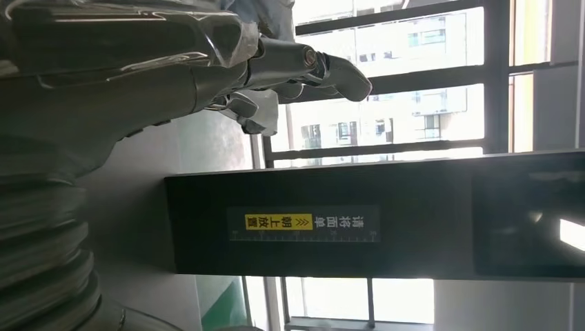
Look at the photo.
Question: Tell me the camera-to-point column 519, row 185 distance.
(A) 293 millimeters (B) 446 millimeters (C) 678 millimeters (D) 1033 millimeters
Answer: (A) 293 millimeters

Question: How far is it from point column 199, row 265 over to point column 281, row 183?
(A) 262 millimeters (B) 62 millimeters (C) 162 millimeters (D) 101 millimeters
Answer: (C) 162 millimeters

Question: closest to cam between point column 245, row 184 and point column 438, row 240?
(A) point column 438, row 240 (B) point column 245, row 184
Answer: (A) point column 438, row 240

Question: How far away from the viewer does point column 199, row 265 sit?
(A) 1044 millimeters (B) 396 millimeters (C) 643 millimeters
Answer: (B) 396 millimeters

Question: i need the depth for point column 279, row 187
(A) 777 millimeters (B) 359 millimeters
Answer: (B) 359 millimeters

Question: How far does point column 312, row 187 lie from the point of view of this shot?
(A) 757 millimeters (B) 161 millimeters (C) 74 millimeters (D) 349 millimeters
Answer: (D) 349 millimeters

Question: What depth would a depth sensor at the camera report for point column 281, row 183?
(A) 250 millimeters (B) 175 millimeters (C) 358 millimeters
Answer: (C) 358 millimeters

